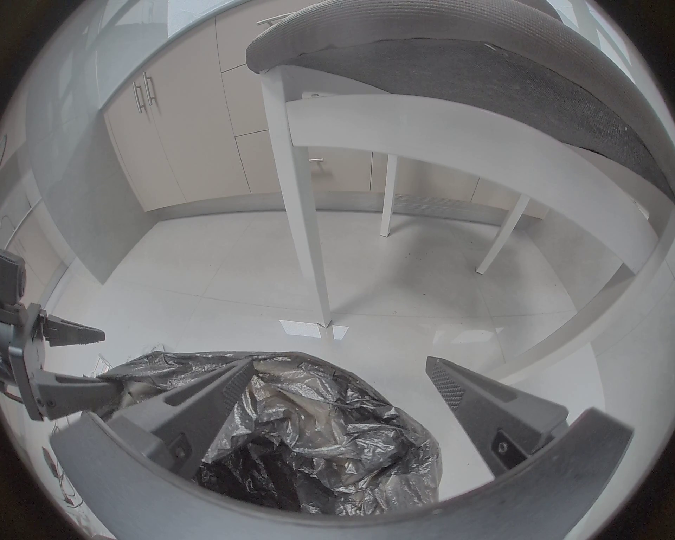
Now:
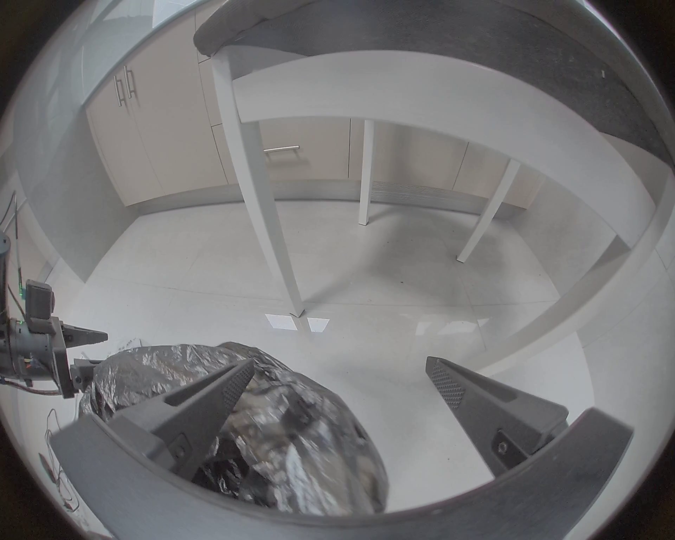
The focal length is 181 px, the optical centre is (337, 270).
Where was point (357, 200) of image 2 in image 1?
[379, 212]
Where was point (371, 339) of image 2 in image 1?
[396, 349]
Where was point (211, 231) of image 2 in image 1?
[234, 239]
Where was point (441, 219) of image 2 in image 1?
[460, 230]
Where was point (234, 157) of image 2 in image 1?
[282, 177]
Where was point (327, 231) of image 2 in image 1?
[350, 242]
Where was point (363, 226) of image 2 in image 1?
[385, 237]
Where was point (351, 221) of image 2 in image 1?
[372, 232]
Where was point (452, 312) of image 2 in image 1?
[472, 323]
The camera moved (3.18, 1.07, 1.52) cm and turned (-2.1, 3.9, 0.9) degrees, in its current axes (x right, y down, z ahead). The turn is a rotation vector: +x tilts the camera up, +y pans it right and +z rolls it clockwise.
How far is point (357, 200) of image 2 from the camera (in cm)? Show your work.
Match in image 1: (379, 212)
Lens distortion: small
With the camera's turn undone = (379, 212) rotated by (2.1, -3.9, -0.9) degrees = (366, 205)
Parallax in x = 366 − 357 = 9 px, too small to triangulate
Depth ≈ 69.7 cm
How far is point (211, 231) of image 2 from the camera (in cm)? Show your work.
Match in image 1: (234, 239)
Lens distortion: too large to triangulate
Depth ≈ 58.7 cm
